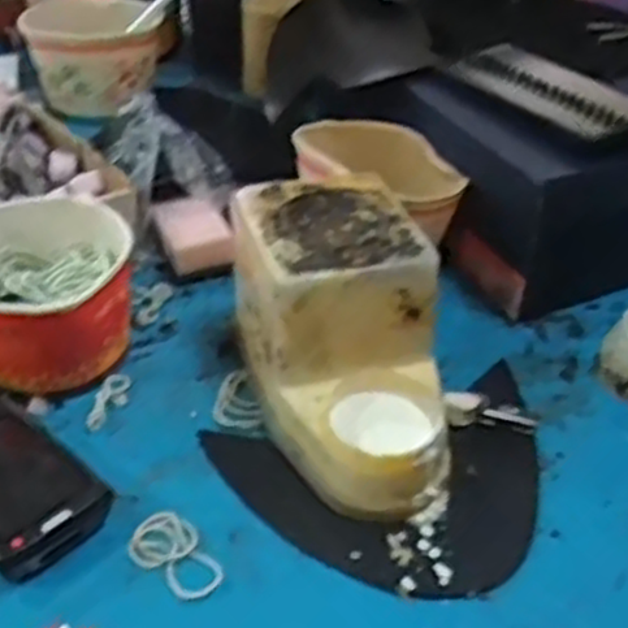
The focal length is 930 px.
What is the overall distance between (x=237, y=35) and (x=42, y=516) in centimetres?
60.7

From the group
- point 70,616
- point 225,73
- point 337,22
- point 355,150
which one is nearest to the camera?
point 70,616

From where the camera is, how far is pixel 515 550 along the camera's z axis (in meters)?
0.51

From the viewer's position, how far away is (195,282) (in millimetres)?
691

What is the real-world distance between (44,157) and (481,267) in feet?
1.16

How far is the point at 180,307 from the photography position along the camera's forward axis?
67.5 centimetres

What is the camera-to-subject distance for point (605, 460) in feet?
1.87

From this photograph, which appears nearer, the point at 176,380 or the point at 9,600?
the point at 9,600

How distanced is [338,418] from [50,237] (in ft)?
0.81

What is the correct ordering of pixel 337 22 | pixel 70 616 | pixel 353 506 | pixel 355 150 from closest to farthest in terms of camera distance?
pixel 70 616 < pixel 353 506 < pixel 355 150 < pixel 337 22

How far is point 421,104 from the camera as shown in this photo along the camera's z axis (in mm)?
702

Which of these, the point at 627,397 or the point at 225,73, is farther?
the point at 225,73

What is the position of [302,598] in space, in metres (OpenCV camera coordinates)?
(-0.006, 0.146, 0.483)

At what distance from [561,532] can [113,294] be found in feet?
0.98

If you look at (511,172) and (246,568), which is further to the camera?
(511,172)

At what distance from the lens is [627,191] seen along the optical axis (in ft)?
2.22

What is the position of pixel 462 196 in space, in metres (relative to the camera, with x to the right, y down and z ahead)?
(0.110, -0.087, 0.683)

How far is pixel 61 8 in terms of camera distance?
0.88 meters

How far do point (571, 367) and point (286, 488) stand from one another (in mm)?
228

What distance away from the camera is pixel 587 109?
636mm

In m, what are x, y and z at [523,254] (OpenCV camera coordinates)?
(0.146, -0.042, 0.640)

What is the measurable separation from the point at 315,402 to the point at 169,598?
0.13 m

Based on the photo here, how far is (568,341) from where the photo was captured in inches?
25.78
